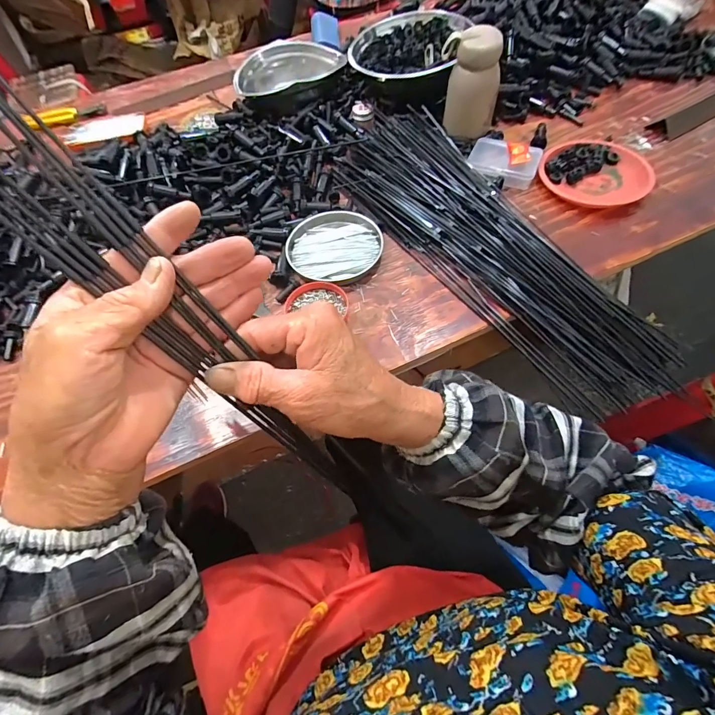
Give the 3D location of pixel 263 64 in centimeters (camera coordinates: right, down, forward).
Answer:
(-18.0, -56.3, 73.3)

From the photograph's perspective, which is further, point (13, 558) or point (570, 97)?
point (570, 97)

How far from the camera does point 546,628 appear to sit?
0.761 feet

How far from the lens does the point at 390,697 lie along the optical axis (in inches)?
9.37

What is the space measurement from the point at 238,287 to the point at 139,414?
87 mm

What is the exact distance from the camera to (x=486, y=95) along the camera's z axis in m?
0.604

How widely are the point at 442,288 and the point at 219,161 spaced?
411 millimetres

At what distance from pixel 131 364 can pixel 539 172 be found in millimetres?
631

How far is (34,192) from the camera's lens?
59.4cm

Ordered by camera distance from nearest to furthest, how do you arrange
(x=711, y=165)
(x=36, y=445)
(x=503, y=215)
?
(x=36, y=445) < (x=503, y=215) < (x=711, y=165)

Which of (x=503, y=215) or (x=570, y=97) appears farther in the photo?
(x=570, y=97)

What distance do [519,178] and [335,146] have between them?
0.307 metres

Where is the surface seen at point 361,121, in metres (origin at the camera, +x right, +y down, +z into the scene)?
(0.007, -0.428, 0.692)

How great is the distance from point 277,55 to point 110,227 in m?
0.745

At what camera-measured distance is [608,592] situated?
0.234 m

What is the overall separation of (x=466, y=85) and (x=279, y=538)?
1172 millimetres

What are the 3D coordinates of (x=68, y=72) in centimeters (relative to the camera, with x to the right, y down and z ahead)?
(-119.3, -117.8, 157.7)

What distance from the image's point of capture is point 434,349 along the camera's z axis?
46.5cm

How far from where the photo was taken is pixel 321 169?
64.8 centimetres

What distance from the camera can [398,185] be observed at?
57.1cm

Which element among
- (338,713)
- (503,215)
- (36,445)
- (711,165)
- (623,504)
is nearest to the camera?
(36,445)

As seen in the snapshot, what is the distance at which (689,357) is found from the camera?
3.962 ft

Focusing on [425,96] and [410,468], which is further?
[425,96]
